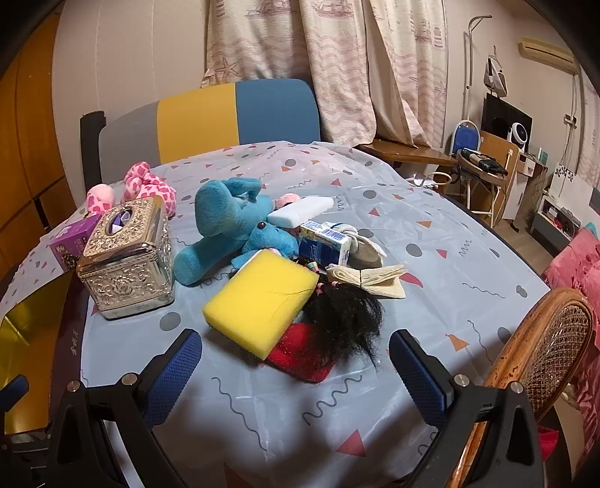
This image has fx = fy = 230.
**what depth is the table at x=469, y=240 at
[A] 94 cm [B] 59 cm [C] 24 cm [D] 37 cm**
D

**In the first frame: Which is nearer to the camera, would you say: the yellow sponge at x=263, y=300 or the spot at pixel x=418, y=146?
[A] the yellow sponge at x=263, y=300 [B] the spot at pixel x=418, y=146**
A

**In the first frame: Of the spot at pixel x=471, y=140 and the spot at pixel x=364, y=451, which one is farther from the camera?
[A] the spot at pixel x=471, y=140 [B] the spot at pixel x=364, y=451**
A

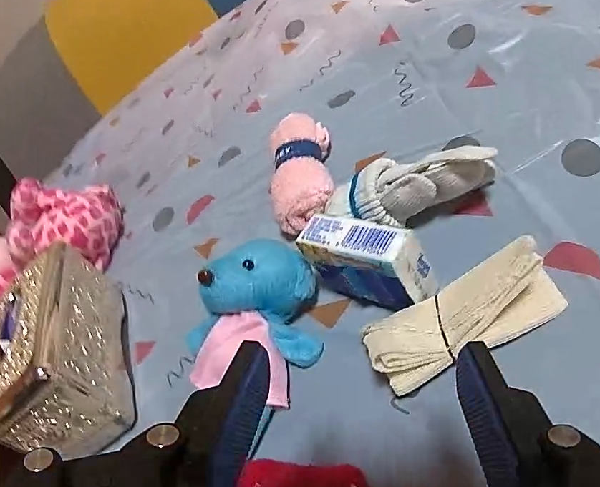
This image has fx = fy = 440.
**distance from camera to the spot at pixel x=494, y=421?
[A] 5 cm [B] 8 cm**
B

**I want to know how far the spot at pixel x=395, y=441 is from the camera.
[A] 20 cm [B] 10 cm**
A

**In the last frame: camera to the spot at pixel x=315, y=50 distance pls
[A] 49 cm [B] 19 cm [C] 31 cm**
A

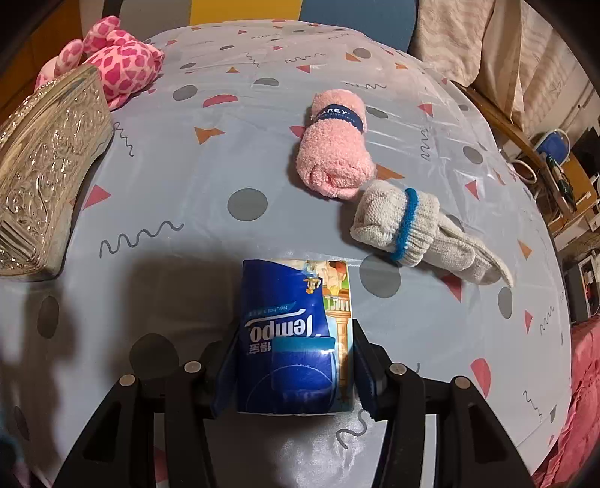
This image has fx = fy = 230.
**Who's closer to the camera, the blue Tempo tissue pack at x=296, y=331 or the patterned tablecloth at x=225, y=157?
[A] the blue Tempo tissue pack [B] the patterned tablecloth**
A

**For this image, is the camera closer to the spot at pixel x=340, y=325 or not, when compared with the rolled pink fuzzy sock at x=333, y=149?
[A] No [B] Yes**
B

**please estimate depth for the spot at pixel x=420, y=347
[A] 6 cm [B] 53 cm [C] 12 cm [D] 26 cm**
C

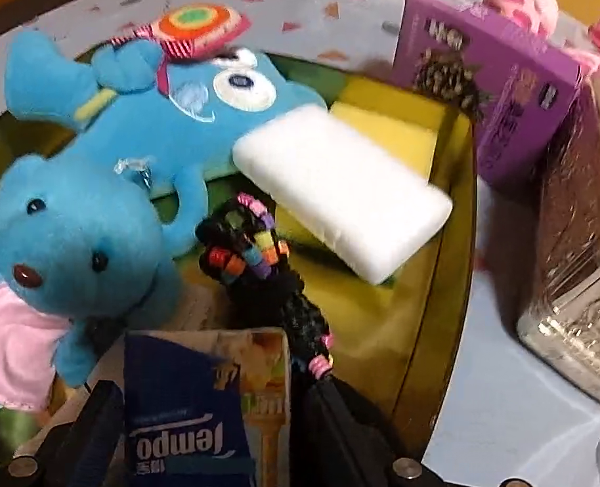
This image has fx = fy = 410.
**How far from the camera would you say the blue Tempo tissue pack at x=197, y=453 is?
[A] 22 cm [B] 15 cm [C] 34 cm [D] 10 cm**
D

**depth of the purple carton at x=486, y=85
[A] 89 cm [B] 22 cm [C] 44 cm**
B

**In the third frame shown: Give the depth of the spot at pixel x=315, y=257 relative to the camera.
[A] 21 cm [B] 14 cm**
B

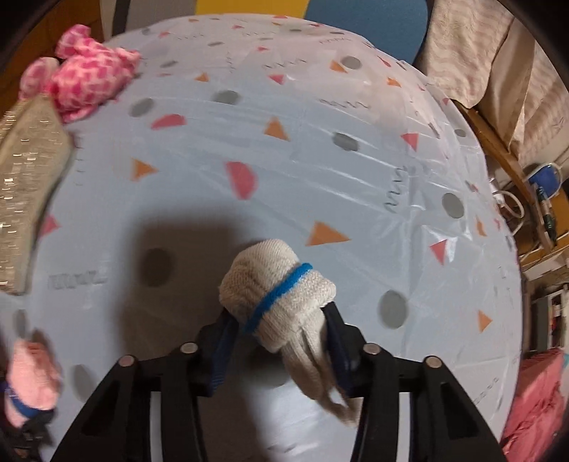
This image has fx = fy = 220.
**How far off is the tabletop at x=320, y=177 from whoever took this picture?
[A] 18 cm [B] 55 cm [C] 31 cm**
A

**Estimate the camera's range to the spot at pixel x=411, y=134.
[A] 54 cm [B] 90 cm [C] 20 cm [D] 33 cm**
C

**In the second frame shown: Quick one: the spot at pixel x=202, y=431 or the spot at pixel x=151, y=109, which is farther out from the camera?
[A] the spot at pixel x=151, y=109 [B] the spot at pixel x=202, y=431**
A

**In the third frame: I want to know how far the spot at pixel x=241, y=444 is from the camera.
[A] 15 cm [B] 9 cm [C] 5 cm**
B

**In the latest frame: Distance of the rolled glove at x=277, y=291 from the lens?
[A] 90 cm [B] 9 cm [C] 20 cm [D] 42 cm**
B

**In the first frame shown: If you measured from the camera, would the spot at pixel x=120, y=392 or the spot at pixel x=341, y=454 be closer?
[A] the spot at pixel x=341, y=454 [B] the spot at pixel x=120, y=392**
B

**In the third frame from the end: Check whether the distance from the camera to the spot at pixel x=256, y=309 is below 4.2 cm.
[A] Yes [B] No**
B

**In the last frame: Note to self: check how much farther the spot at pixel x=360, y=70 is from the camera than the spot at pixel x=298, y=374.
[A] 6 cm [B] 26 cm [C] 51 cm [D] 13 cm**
D

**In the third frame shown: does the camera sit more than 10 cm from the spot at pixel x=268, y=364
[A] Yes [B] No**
B

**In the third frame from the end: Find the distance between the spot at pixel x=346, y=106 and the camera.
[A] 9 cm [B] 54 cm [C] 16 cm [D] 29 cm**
C

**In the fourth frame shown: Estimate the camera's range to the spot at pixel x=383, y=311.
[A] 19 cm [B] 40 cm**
A

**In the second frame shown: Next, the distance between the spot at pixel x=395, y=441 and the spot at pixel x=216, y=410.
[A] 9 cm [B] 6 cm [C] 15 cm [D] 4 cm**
C

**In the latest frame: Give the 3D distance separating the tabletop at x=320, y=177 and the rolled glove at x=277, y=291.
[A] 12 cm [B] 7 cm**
A

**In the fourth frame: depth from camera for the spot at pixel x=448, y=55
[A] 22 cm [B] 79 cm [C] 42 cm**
A

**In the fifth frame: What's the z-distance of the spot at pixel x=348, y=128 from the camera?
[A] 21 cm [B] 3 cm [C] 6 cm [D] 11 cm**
A

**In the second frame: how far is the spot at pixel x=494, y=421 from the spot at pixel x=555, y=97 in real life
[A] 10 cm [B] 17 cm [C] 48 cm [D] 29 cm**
D

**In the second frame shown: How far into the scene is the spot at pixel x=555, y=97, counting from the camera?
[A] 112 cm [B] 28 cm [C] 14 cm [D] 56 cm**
B

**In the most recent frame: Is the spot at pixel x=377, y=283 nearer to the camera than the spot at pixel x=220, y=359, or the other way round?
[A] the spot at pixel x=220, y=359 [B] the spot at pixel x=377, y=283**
A

